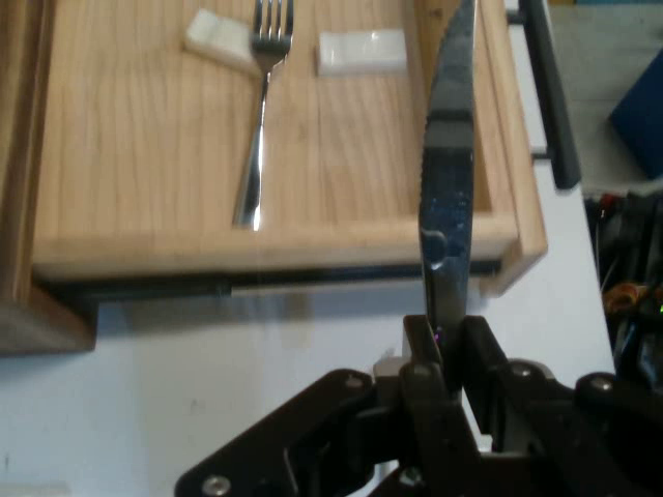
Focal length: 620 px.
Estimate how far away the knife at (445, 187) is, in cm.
16.7
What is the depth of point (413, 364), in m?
0.14
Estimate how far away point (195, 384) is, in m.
0.45
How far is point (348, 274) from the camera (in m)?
0.43
